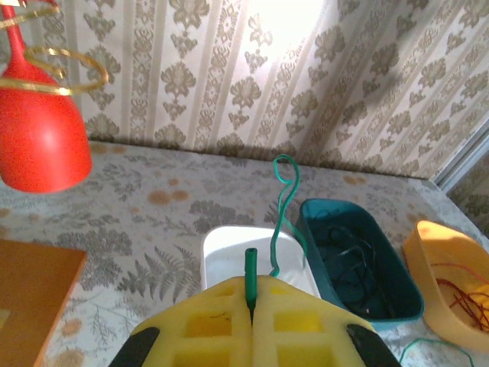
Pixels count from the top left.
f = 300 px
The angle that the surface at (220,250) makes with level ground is 78 deg.
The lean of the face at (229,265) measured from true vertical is 87 deg.
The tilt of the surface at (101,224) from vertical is 90 deg.
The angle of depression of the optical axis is 38 deg.
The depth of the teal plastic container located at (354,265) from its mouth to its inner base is 6.3 cm.
